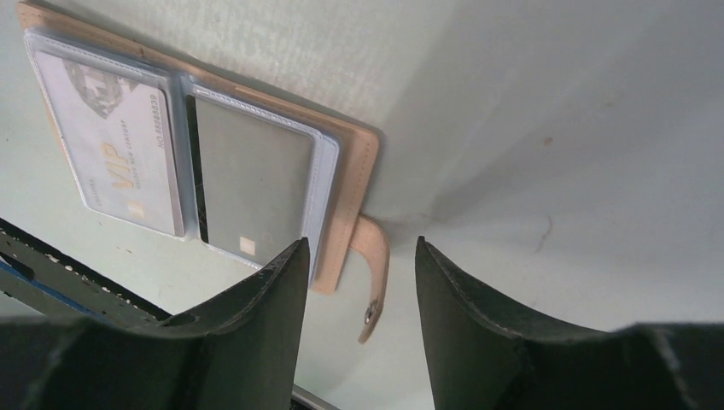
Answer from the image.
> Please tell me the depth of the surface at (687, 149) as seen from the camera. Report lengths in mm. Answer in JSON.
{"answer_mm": 109}
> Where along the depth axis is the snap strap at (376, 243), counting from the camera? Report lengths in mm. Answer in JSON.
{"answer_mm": 170}
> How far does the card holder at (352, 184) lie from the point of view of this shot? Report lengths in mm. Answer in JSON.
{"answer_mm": 155}
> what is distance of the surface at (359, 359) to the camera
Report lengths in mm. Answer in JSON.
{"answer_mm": 239}
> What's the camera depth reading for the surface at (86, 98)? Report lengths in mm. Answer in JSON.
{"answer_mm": 152}
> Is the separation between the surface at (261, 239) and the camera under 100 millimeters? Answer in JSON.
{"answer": false}
